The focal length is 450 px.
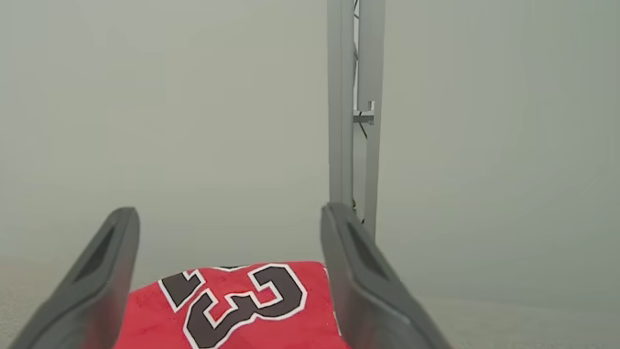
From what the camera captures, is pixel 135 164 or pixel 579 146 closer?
pixel 579 146

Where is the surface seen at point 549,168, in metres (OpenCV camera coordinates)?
(0.310, -0.008, 0.663)

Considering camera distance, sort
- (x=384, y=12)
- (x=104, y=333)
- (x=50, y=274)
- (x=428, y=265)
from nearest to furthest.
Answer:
(x=104, y=333)
(x=50, y=274)
(x=384, y=12)
(x=428, y=265)

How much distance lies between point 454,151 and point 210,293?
489 mm

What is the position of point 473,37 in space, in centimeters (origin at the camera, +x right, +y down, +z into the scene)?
(20.6, -17.7, 62.9)

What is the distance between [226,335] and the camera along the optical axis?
24.7cm

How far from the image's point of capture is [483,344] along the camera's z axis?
0.37 meters

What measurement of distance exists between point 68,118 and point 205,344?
0.64 metres

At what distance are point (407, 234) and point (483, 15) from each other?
1.042 feet

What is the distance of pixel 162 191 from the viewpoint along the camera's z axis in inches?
29.49

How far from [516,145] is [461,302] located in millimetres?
301

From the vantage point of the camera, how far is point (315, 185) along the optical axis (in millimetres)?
713

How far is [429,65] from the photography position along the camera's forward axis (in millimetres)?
647

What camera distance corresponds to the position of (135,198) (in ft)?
2.50

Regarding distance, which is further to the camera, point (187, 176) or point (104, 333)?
point (187, 176)

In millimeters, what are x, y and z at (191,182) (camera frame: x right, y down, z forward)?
(-199, 14, 737)

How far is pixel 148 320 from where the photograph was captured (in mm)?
277

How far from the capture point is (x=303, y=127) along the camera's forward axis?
68.8 centimetres

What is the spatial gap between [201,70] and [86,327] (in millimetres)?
650

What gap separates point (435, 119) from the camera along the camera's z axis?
66.8 cm

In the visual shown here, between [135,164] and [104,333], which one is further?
[135,164]

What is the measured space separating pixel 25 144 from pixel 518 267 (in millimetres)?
846

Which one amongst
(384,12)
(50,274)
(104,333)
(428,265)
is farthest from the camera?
(428,265)
